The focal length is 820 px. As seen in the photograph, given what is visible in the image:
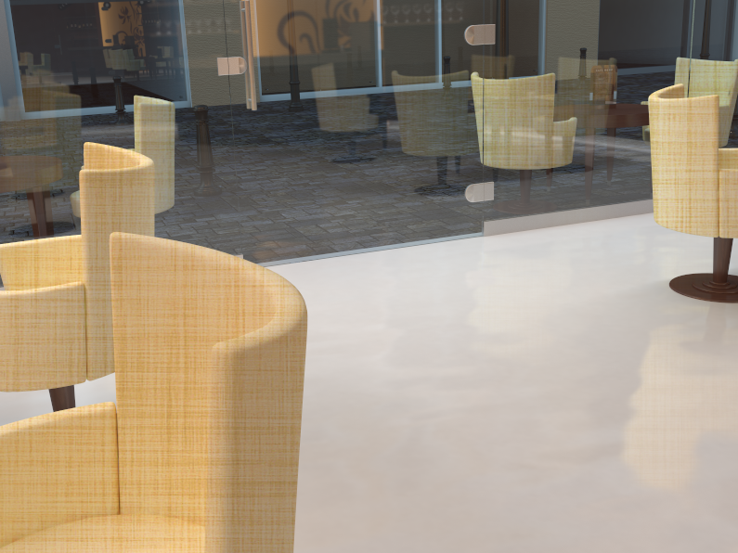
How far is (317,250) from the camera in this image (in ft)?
16.6

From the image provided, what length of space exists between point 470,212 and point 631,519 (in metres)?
3.23

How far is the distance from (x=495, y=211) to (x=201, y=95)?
2.09 m

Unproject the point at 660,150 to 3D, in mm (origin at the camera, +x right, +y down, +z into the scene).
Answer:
(1417, -613, 4060)

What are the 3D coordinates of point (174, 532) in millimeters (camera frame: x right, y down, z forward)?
(-373, 489, 1575)

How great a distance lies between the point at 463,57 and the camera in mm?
5118

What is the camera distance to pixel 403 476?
2.64 m

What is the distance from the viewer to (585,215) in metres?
5.78

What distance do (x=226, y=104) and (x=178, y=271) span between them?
10.7 feet

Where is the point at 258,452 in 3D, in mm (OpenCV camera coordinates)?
(-144, 228, 1070)

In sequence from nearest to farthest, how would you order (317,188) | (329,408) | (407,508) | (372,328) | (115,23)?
(407,508) → (329,408) → (372,328) → (115,23) → (317,188)

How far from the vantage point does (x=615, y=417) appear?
2.99m

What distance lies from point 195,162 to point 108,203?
2.29 meters

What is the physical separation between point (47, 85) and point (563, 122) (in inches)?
128

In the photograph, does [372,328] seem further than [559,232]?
No

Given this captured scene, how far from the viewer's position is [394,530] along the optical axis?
2363mm

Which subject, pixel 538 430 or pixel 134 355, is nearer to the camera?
pixel 134 355

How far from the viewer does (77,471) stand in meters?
1.61

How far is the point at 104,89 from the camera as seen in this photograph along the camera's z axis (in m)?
4.35

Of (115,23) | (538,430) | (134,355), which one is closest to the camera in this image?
(134,355)

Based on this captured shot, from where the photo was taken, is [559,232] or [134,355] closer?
[134,355]

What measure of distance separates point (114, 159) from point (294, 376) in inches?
79.6

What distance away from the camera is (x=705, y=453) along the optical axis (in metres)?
2.74
